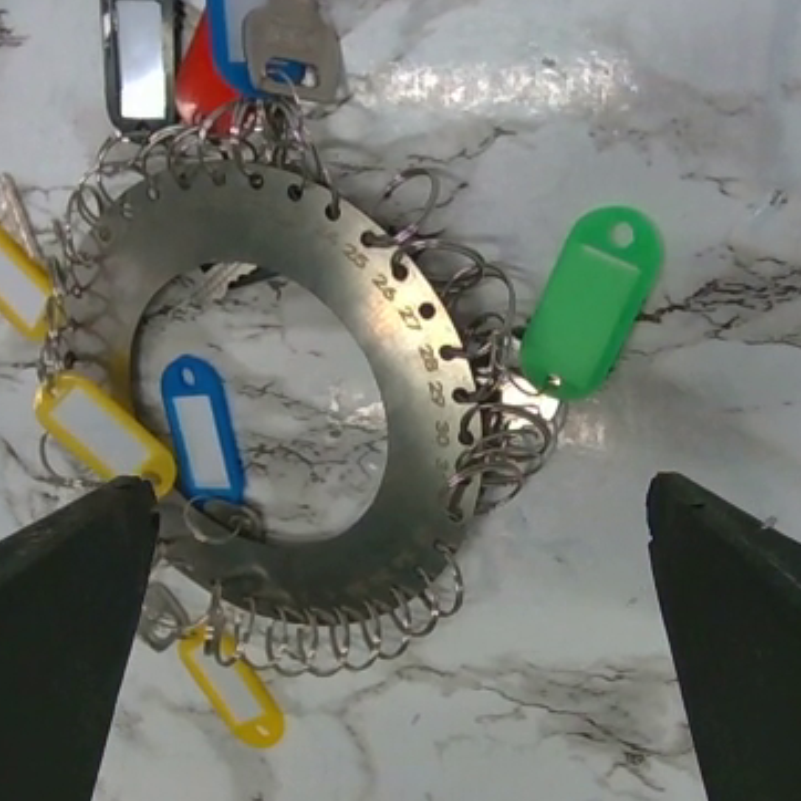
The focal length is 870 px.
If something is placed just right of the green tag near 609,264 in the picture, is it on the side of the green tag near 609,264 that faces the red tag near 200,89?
no
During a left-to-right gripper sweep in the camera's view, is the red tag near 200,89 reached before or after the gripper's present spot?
before
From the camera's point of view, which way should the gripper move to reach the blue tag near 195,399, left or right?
left
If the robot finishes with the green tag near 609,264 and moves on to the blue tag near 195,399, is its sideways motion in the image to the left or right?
left
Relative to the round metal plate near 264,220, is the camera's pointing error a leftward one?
no
